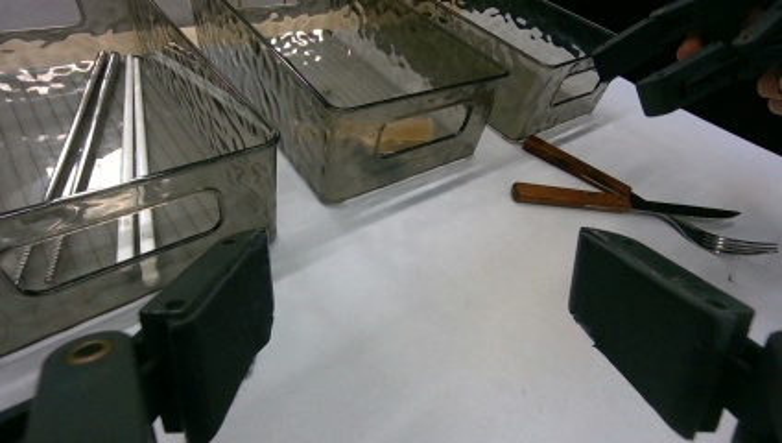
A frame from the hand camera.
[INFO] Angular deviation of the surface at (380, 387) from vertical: 90 deg
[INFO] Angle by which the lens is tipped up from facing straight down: 45 deg
